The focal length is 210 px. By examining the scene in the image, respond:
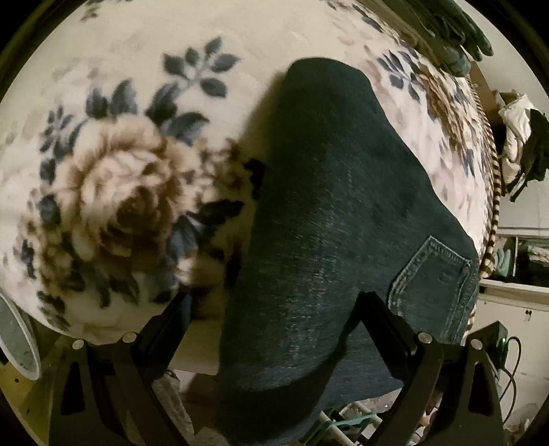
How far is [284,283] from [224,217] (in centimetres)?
6.0

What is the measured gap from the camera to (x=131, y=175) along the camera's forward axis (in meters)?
0.10

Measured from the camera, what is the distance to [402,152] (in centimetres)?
13.0

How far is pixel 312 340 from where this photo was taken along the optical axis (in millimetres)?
83

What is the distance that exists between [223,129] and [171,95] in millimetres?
42

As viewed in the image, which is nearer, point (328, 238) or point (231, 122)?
point (328, 238)

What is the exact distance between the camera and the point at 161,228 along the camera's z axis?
10.7cm

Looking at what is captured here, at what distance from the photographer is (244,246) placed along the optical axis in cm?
12.5

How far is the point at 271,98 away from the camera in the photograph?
4.52 inches

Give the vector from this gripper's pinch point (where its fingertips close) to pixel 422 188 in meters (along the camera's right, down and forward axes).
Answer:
(0.122, -0.069, 0.011)

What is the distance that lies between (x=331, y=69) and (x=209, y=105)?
78 mm

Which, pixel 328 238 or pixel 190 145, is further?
pixel 190 145

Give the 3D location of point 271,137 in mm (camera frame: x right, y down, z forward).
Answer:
(-3, -57, 121)

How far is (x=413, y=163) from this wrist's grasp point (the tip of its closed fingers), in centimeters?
14.1

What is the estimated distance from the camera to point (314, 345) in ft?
0.27

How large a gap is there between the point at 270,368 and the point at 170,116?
0.14m

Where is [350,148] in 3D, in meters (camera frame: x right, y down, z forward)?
(0.037, -0.042, 0.096)

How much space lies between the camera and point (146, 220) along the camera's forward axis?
0.340ft

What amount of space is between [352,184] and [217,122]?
0.277 feet

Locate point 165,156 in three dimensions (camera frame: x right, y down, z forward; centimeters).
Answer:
(-6.5, -4.3, 10.5)

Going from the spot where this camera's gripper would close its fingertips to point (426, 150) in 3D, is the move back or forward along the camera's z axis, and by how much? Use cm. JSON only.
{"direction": "forward", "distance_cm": 2.9}

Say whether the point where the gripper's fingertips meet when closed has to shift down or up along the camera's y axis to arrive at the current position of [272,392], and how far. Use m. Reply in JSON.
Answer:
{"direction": "down", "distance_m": 0.038}

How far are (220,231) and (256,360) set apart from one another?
0.07 meters

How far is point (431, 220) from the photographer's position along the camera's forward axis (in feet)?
0.47
